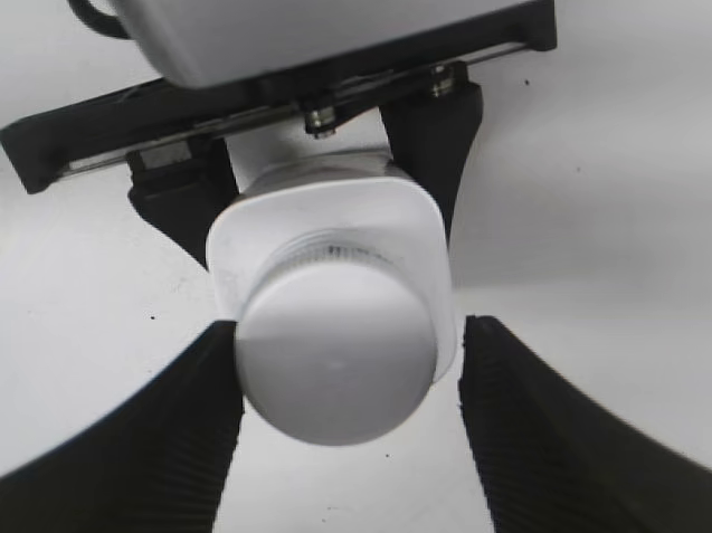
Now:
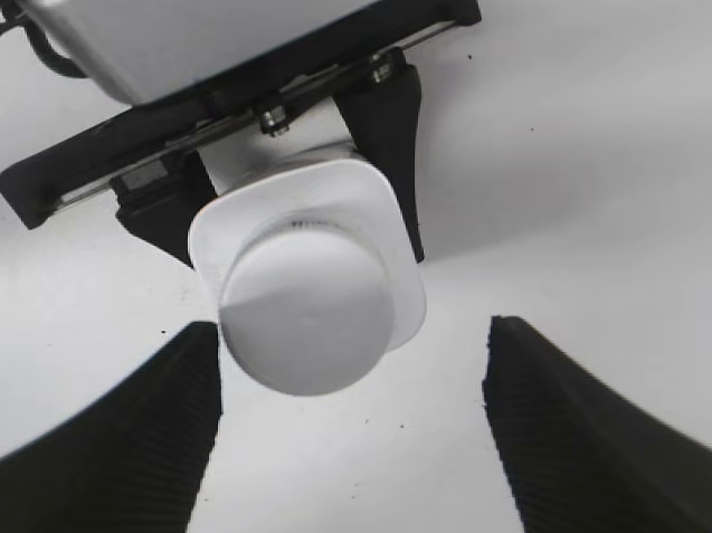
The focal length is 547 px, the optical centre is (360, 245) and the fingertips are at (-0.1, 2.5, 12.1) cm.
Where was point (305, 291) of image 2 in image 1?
[335, 332]
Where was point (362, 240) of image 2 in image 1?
[405, 276]
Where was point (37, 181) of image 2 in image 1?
[46, 142]
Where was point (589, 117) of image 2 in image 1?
[641, 165]
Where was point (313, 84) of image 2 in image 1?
[364, 86]
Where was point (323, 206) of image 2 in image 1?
[365, 227]
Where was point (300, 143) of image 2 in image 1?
[333, 144]
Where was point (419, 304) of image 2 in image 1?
[451, 349]
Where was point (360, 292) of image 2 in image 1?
[396, 336]
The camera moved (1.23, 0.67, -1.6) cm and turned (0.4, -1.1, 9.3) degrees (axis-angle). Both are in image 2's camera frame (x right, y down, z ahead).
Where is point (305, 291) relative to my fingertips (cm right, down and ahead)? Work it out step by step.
In image 1: (335, 332)
Lens distortion: small
Without the rotation = (335, 332) rotated by (-0.4, 1.1, -9.3) degrees = (360, 338)
Disparity in x = 360 - 305 = 55 px
Pixels from centre = 360 - 360 = 0 px
Depth = (focal length * move right - pixels from centre * move ahead) / disparity = (547 * 1.23 - 0 * (-1.6)) / 55 = (672.81 - 0) / 55 = 672.81 / 55 = 12.2 cm
Right of the camera = (x - centre x) * depth / focal length = (305 - 360) * 12.2 / 547 = -1.2 cm
Down from the camera = (y - centre y) * depth / focal length = (291 - 245) * 12.2 / 547 = 1.0 cm
From the fingertips = (right, down, depth) - fingertips = (-1.2, 1.0, 12.2) - (-0.1, 2.5, 12.1) = (-1.1, -1.5, 0.1) cm
Between the fingers? maybe
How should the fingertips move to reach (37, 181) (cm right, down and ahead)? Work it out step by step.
In image 1: (46, 142)
Lens distortion: small
Without the rotation = (46, 142) rotated by (-0.4, 1.1, -9.3) degrees = (48, 198)
Disparity in y = 198 - 181 = 17 px
Pixels from centre = 198 - 245 = -47 px
Depth = (focal length * move down - pixels from centre * move ahead) / disparity = (547 * 0.67 - (-47) * (-1.6)) / 17 = (366.49 - 75.2) / 17 = 291.29 / 17 = 17.1 cm
Right of the camera = (x - centre x) * depth / focal length = (37 - 360) * 17.1 / 547 = -10.1 cm
Down from the camera = (y - centre y) * depth / focal length = (181 - 245) * 17.1 / 547 = -2.0 cm
From the fingertips = (right, down, depth) - fingertips = (-10.1, -2.0, 17.1) - (-0.1, 2.5, 12.1) = (-10.0, -4.5, 5.0) cm
Between the fingers? no
